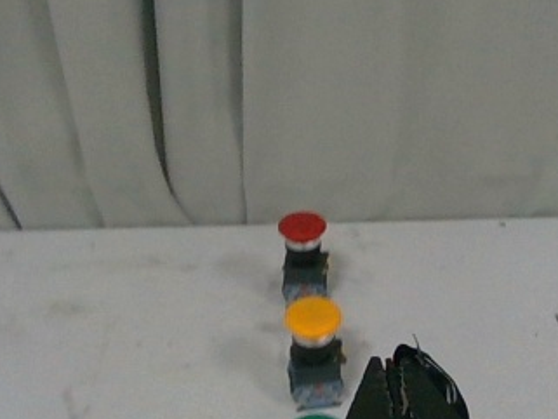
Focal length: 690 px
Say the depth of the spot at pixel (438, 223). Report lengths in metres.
0.675 m

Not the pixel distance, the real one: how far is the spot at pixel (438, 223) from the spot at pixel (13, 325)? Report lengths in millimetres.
398 mm

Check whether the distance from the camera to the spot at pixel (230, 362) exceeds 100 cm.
No

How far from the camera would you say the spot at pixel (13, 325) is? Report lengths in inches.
22.8 in

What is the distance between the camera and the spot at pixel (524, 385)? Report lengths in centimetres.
49.1 cm

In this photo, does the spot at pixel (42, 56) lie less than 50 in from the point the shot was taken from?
Yes

